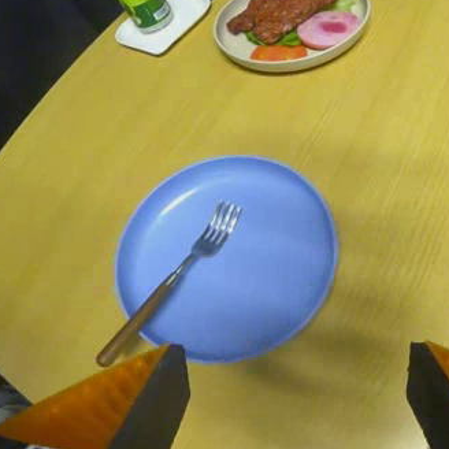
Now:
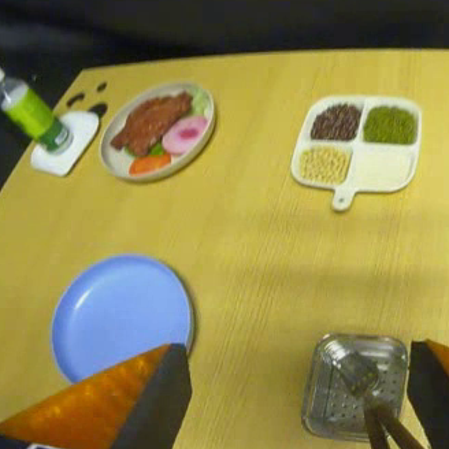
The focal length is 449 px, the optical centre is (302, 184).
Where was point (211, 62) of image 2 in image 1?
out of view
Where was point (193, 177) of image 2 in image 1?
[338, 75]
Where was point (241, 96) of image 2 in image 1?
[398, 0]
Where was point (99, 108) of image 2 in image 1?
out of view
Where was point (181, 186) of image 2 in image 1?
[321, 84]
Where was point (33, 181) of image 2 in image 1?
[117, 57]
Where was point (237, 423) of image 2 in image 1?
[372, 403]
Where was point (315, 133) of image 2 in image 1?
out of view
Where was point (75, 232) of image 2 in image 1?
[167, 122]
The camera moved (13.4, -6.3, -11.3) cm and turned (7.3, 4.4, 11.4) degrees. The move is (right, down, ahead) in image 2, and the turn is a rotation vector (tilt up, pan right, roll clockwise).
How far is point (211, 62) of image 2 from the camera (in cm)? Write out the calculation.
Match in image 1: out of view, so can't triangulate
Depth ≈ 80.7 cm
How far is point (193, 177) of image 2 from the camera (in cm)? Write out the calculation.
Match in image 1: (338, 75)
Lens distortion: too large to triangulate
Depth ≈ 61.9 cm
